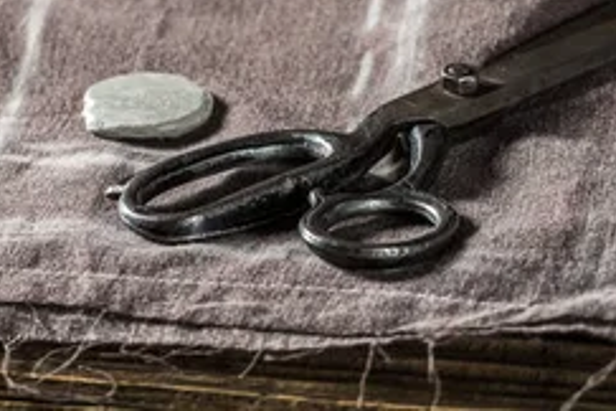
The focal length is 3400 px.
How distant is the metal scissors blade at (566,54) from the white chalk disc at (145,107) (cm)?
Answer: 15.5 centimetres.
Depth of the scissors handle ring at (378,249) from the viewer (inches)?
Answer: 44.8 inches.
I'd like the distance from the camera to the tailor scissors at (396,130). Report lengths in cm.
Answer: 119.1 centimetres.
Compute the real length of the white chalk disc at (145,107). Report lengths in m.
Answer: 0.047 metres.
